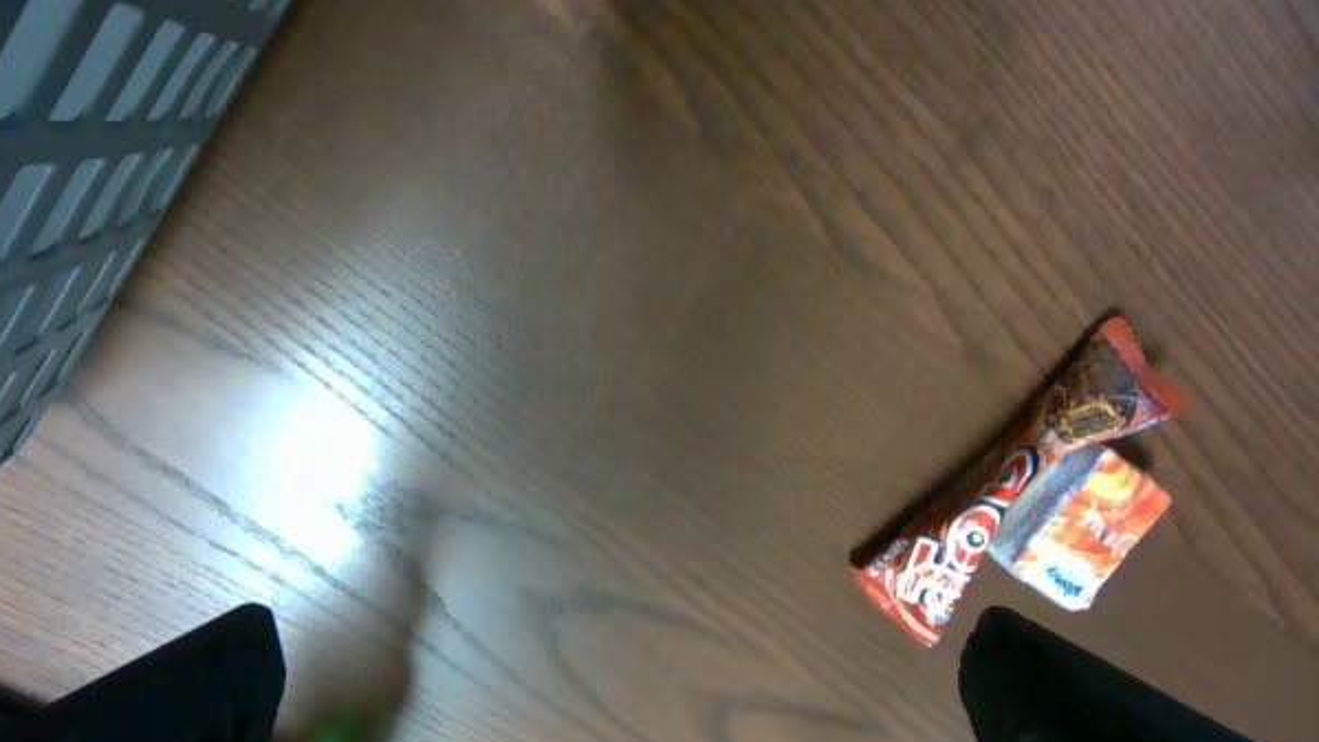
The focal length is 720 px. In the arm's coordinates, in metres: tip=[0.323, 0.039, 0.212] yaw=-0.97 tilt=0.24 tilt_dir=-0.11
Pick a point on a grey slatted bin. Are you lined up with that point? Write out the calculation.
Grey slatted bin: at (73, 89)
Where the gripper would land: (536, 332)
Offset right in the picture ≈ -0.102 m
Offset up in the picture ≈ 0.079 m
Picture right, in the arm's axes = (cos(yaw), sin(yaw)) = (cos(-0.97), sin(-0.97)) = (0.565, -0.825)
Picture up, in the arm's axes = (-sin(yaw), cos(yaw)) = (0.825, 0.565)
Move = offset right * picture right + offset up * picture up = -0.102 * (0.565, -0.825) + 0.079 * (0.825, 0.565) = (0.008, 0.129) m
Target = tip + move = (0.323, 0.039) + (0.008, 0.129) = (0.331, 0.168) m
Distance to move = sqrt(0.008^2 + 0.129^2) = 0.129 m
Lined up (within 0.02 m)? 0.129 >= 0.02, so no
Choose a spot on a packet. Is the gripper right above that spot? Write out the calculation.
Packet: at (1106, 397)
Where the gripper would land: (536, 332)
Offset right in the picture ≈ 0.255 m
Offset up in the picture ≈ -0.027 m
Picture right, in the arm's axes = (cos(yaw), sin(yaw)) = (cos(-0.97), sin(-0.97)) = (0.565, -0.825)
Picture up, in the arm's axes = (-sin(yaw), cos(yaw)) = (0.825, 0.565)
Move = offset right * picture right + offset up * picture up = 0.255 * (0.565, -0.825) + (-0.027) * (0.825, 0.565) = (0.122, -0.226) m
Target = tip + move = (0.323, 0.039) + (0.122, -0.226) = (0.445, -0.187) m
Distance to move = sqrt(0.122^2 + (-0.226)^2) = 0.257 m
Lined up (within 0.02 m)? 0.257 >= 0.02, so no
